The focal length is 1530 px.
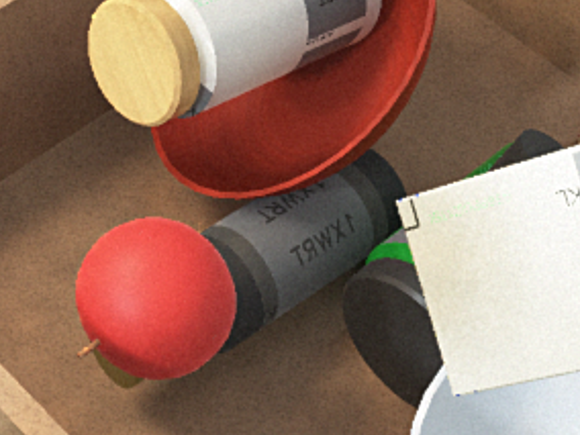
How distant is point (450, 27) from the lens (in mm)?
834

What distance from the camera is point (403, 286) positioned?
635 mm

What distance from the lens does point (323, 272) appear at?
68.3 cm

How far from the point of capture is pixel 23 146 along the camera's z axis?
734 millimetres

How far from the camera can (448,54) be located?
0.822 meters

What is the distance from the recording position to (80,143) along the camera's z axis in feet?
2.487

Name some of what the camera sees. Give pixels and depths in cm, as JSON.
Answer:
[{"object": "jar", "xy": [233, 21], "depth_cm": 63.4}]

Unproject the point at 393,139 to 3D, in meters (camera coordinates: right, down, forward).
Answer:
(0.052, -0.039, 0.782)

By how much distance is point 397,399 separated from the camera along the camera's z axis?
0.691 metres

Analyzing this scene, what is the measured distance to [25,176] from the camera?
742 mm
